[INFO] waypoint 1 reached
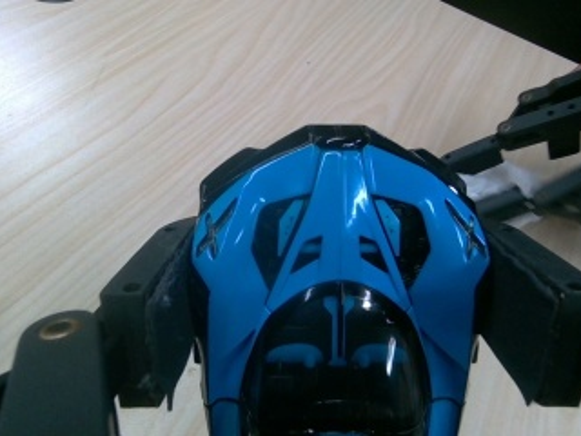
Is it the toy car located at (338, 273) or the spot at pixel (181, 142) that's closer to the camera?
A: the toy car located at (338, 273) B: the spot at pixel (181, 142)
A
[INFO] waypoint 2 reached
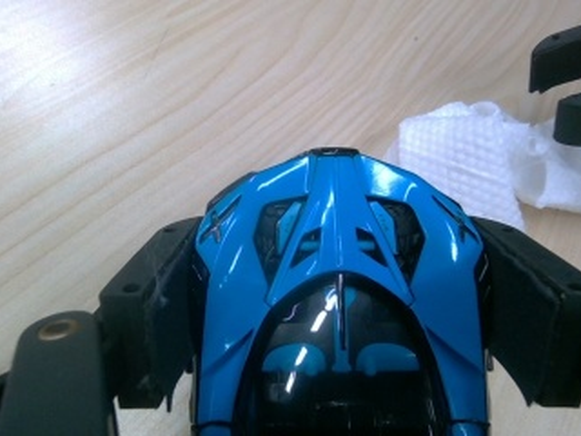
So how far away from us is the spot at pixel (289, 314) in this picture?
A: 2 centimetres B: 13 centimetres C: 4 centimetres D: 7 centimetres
D
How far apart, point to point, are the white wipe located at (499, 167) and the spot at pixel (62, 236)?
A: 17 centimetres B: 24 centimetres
A
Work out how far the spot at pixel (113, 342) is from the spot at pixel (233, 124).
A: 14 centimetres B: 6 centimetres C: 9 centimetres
A
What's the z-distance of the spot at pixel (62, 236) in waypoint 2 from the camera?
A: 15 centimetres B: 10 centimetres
A
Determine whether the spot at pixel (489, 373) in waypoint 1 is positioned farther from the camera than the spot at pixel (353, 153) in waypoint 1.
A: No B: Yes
B
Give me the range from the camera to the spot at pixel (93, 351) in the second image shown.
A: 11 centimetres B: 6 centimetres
B
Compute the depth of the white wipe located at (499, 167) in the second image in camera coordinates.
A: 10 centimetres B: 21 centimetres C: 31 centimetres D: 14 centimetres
D
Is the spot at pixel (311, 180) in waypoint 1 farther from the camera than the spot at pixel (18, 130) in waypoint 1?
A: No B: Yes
A
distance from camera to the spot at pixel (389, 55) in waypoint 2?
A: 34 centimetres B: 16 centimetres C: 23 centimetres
C
